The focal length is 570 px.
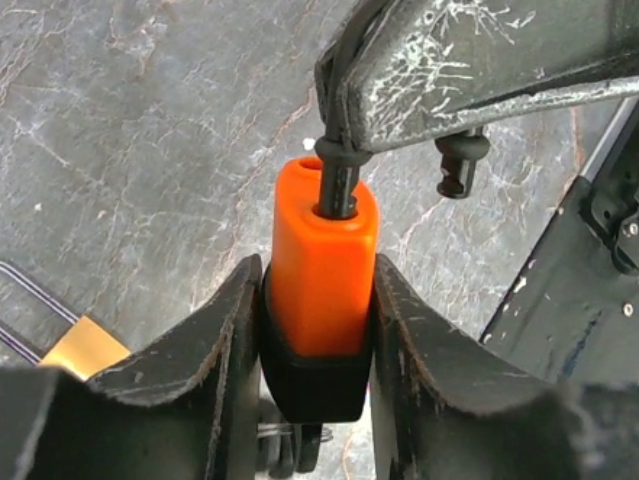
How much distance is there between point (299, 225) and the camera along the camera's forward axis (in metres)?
0.102

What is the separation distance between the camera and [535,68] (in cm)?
9.6

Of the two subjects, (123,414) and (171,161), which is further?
(171,161)

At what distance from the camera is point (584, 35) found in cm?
9.7

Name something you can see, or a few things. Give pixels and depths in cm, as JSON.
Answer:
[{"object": "orange padlock", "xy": [322, 255], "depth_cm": 10.2}, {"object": "lock", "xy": [86, 348], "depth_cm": 23.8}]

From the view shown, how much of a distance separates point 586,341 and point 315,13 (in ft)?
0.865

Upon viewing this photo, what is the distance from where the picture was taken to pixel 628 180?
390mm

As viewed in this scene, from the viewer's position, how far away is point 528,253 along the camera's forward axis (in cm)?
35.8

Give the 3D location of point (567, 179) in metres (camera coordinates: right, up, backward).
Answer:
(0.169, 0.041, -0.382)

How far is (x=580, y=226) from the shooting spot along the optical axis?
377 millimetres

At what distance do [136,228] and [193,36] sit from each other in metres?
0.104

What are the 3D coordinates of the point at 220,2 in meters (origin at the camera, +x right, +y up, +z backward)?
(-0.053, 0.127, -0.296)

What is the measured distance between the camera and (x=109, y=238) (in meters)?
0.258

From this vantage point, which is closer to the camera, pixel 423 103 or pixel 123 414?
pixel 123 414

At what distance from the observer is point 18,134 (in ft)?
0.814

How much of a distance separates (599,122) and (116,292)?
13.62 inches

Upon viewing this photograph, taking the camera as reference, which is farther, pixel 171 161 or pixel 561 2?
pixel 171 161

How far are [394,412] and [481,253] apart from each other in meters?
0.277
